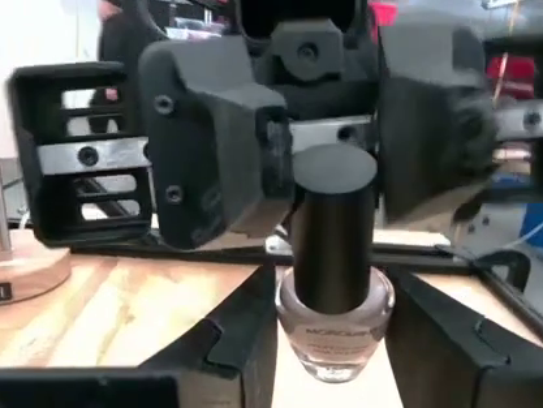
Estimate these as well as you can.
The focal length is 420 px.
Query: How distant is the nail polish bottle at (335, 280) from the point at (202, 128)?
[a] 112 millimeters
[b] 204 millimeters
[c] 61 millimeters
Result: c
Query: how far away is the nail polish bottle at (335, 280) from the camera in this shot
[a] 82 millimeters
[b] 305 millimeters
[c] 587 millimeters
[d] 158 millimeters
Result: a
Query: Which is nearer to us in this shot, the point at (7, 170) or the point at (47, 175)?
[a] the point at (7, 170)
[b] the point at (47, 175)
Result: b
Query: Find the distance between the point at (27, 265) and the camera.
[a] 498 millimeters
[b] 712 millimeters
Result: a
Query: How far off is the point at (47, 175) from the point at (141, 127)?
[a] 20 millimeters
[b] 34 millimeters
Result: b
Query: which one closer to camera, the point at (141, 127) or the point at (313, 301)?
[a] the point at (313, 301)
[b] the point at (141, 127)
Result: a
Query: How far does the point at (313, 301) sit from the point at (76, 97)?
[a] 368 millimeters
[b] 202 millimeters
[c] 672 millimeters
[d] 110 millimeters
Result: d
